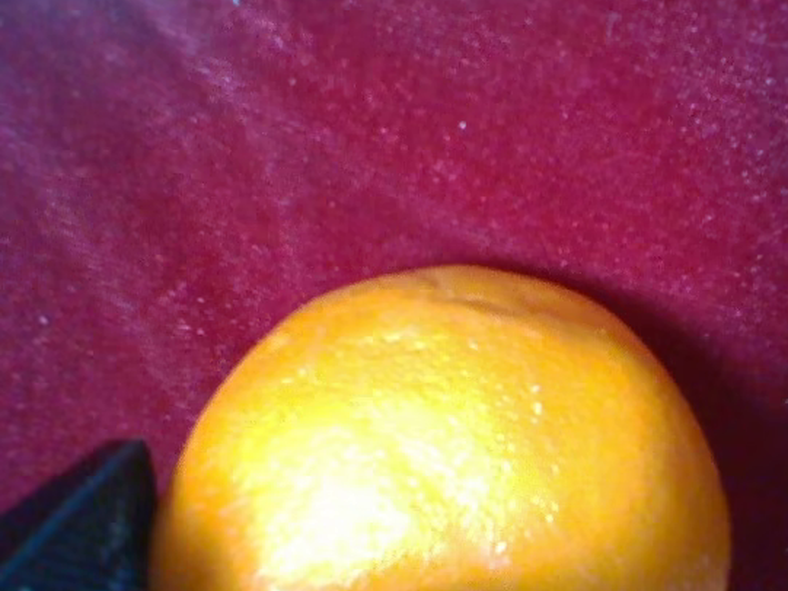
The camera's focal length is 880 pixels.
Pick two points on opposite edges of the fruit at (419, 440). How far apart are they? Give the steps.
Actual span ≈ 6.5 cm
Edges: (187, 440), (705, 440)
Span in the image = 705 − 187 = 518 px
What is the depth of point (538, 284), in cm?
12.0
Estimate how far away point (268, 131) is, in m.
0.131
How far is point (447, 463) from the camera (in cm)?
9.5
